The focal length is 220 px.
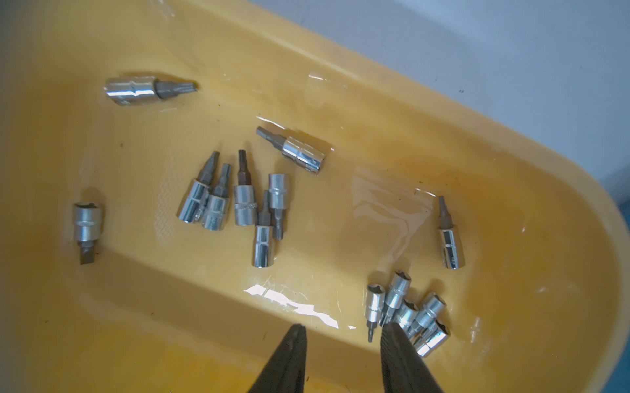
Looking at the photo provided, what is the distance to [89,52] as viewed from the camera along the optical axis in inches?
4.00

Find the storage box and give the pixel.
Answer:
(511, 170)

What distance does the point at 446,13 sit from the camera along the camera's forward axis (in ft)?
0.393

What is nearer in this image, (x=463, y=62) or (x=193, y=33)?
(x=193, y=33)

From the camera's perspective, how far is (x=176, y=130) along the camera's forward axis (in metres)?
0.121

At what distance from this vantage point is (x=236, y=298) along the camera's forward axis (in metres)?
0.135

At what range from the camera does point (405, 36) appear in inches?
4.76

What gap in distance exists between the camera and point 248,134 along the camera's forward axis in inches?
4.82

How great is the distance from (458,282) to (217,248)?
5.84 inches

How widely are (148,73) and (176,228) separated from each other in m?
0.078

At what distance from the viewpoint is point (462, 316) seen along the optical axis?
0.440 feet

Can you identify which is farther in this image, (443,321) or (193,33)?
(443,321)

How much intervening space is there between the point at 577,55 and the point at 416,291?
0.155 meters

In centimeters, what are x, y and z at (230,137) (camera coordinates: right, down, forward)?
(-5.1, -3.4, 12.2)

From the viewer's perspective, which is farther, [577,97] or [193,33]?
[577,97]

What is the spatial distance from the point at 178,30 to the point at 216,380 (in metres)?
0.170

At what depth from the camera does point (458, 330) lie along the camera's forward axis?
13.4 cm

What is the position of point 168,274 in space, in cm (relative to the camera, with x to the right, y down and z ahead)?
(-9.3, 4.1, 13.3)
